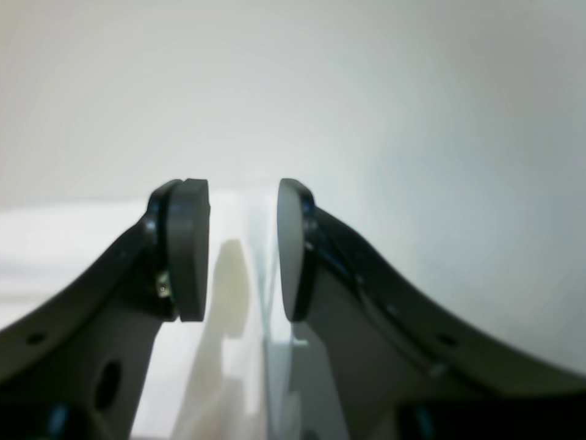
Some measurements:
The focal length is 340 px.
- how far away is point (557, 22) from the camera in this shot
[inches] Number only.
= 7.7
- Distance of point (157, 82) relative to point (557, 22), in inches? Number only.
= 8.9
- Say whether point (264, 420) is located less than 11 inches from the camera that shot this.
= yep
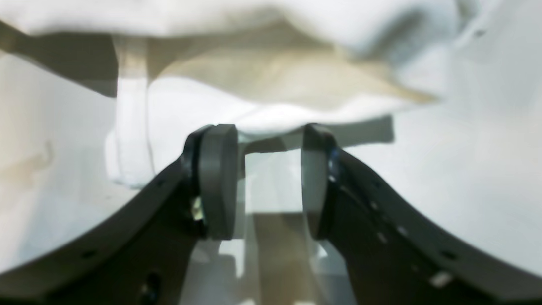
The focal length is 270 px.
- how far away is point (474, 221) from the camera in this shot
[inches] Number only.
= 4.2
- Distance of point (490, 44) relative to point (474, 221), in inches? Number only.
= 3.0
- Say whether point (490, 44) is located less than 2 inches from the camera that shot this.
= nope
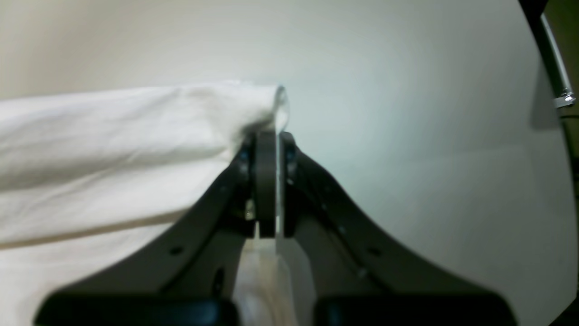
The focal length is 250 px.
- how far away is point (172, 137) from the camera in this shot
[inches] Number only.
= 5.2
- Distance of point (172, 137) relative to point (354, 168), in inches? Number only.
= 4.5
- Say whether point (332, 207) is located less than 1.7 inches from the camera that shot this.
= nope
